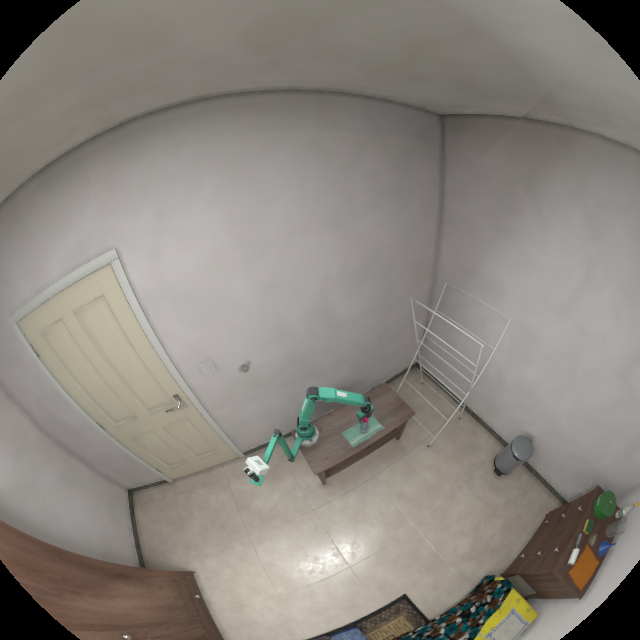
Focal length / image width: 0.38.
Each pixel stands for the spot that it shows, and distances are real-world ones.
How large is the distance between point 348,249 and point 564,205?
142.2 cm

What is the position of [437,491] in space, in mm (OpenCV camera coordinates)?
(999, 1458, 1514)

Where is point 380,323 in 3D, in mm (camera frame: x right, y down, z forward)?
(499, 29, 1945)

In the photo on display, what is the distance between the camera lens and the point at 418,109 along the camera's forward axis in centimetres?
108.8

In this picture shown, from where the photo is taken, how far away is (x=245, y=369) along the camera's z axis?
1.505 meters

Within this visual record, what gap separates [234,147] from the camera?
0.842 meters

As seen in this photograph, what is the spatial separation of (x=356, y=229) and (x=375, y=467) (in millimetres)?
1917

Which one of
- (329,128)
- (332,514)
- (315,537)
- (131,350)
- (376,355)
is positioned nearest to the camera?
(329,128)

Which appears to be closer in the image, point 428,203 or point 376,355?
point 428,203

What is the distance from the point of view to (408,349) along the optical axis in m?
2.413

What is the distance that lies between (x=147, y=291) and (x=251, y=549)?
6.646 feet

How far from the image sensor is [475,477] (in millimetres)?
1514

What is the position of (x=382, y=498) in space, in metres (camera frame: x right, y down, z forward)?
(0.517, 1.478, 1.568)

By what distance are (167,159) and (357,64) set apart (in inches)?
33.97

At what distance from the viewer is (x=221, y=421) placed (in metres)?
1.637

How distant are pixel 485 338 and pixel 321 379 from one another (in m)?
1.432

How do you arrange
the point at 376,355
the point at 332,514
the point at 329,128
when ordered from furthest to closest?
1. the point at 376,355
2. the point at 332,514
3. the point at 329,128

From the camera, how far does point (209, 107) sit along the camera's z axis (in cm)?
67.9

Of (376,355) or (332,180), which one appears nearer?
(332,180)

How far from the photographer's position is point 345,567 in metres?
1.114

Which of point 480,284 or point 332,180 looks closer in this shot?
point 332,180

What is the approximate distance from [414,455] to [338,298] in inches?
62.25

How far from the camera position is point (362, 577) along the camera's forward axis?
3.364 ft
